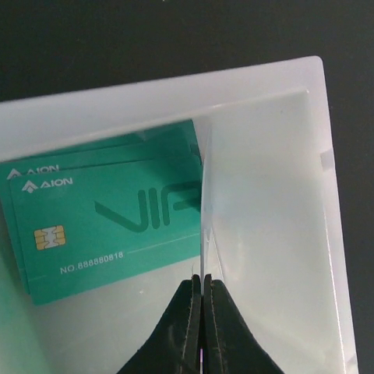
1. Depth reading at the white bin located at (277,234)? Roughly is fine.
About 13 centimeters.
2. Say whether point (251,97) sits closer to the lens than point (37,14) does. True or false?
True.
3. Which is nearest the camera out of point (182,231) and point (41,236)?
Point (41,236).
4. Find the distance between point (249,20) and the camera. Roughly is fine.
About 18 centimeters.
